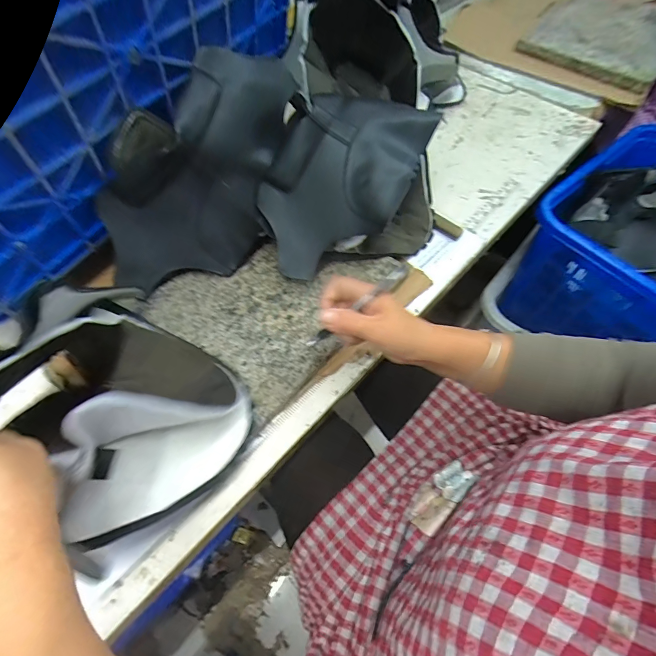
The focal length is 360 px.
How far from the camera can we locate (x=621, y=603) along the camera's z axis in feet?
0.55

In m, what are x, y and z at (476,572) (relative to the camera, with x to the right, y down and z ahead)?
(0.090, 0.150, 0.220)

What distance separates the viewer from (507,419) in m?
0.48

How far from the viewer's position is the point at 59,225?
16.72 inches

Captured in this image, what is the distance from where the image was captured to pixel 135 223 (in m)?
0.45

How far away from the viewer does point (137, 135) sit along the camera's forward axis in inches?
16.81

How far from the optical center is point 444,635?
0.21 metres

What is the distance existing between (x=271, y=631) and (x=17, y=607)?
955 millimetres

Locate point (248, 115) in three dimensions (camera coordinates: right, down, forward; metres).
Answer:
(-0.100, -0.268, 0.450)

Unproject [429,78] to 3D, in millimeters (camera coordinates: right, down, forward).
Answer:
(188, -466, 667)

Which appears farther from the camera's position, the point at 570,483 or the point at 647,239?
the point at 647,239

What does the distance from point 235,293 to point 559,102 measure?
82.3 cm

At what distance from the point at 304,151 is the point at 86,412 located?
369 mm

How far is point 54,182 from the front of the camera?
384mm

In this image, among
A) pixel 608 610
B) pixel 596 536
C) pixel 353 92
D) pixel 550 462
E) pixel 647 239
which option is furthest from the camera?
pixel 647 239

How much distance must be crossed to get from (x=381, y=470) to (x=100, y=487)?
31.4 centimetres

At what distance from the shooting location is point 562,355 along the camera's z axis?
1.179 ft

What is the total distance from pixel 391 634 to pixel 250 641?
0.86 metres

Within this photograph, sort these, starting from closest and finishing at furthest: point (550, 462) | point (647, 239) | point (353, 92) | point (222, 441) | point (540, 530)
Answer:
point (540, 530), point (550, 462), point (222, 441), point (353, 92), point (647, 239)

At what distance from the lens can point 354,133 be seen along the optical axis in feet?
1.44

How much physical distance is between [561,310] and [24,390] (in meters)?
1.06

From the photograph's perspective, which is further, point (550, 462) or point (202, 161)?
point (202, 161)
